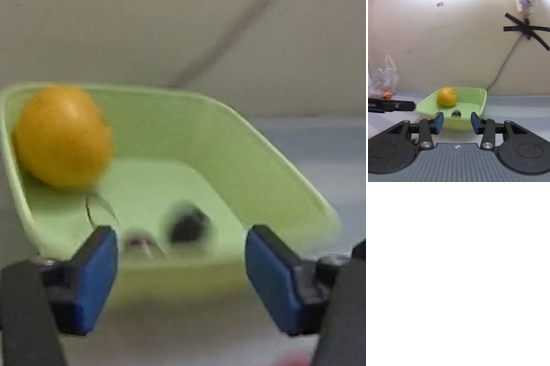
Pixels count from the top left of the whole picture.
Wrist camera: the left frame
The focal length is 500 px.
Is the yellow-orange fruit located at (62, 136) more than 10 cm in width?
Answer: no
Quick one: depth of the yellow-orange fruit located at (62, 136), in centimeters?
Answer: around 28 cm
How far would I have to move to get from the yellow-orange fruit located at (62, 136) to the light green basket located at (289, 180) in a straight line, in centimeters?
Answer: around 14 cm
